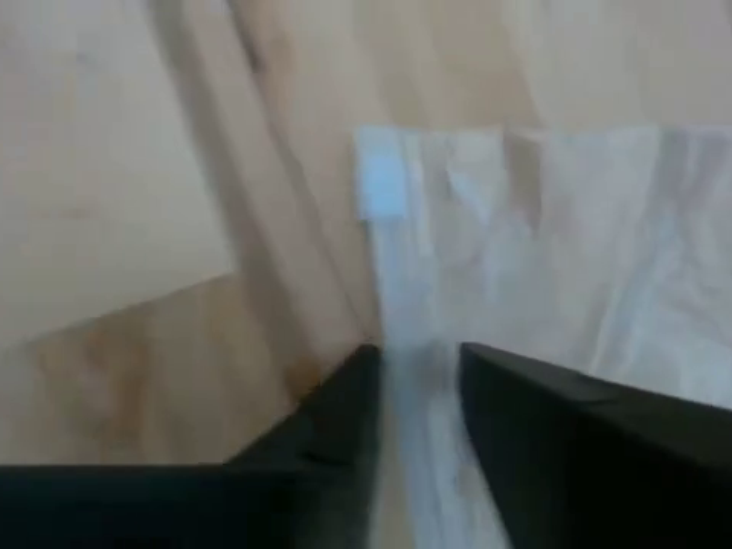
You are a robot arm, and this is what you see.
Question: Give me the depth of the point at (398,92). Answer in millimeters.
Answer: 117

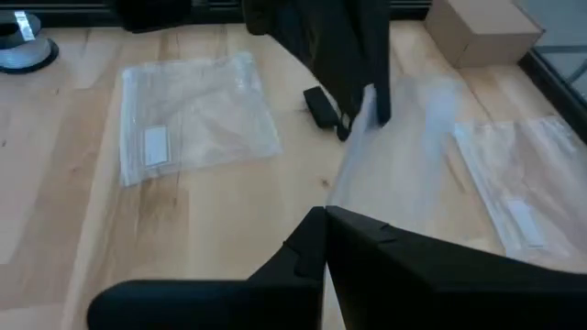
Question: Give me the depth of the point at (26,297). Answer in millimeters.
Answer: 219

